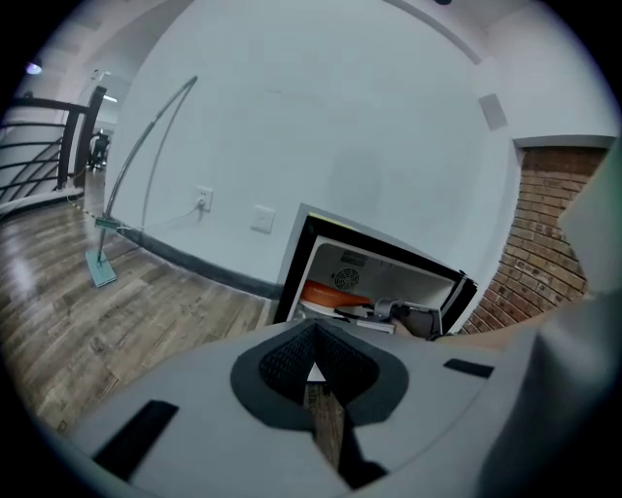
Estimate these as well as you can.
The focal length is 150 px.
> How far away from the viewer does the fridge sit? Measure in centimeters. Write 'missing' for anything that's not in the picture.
48.3
